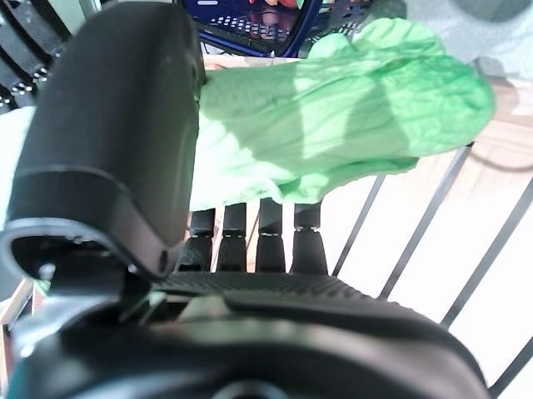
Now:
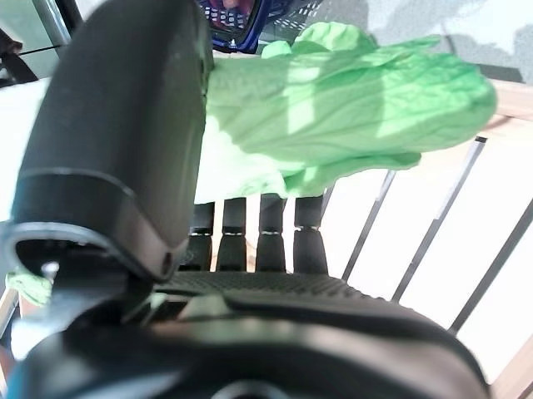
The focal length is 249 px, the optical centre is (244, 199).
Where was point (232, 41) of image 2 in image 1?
[272, 52]
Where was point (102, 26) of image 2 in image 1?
on the gripper
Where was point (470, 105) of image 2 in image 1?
moved
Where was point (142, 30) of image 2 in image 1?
on the gripper
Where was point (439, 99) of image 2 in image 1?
moved
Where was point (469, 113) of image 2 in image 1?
moved
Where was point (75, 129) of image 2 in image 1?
on the gripper
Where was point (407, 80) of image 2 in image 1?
moved
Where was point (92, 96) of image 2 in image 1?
on the gripper
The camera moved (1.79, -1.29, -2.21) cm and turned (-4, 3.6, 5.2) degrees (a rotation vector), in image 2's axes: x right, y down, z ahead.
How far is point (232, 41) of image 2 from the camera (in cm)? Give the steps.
Same point in image 1: (272, 52)
Lens distortion: small
Without the rotation = (272, 52) rotated by (4, -3.6, -5.2) degrees = (242, 27)
Disparity in y = 27 - 41 = -14 px
Pixels from centre = 27 - 199 = -172 px
Depth = (focal length × move down - pixels from centre × move ahead) / disparity = (249 × (-1.29) - (-172) × (-2.21)) / (-14) = (-321.21 - 380.12) / (-14) = -701.33 / (-14) = 50.1 cm
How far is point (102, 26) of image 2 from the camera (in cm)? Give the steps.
Same point in image 1: it moves with the camera, so can't triangulate
Estimated depth ≈ 5.4 cm
